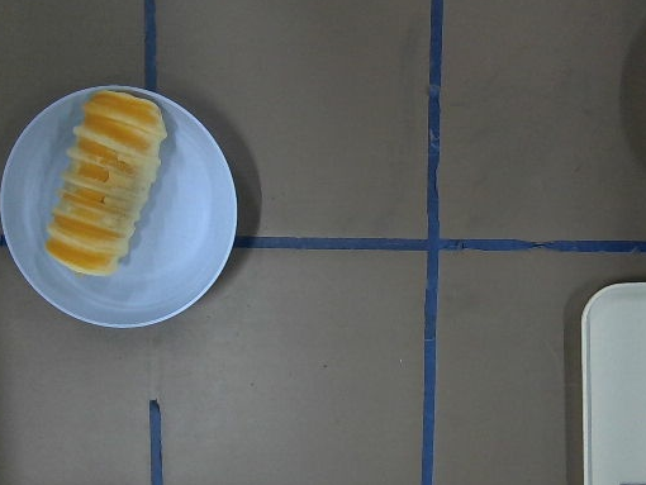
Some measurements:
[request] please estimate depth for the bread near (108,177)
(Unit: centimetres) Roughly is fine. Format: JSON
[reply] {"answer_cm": 47}
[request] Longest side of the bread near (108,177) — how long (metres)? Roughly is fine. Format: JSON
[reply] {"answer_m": 0.15}
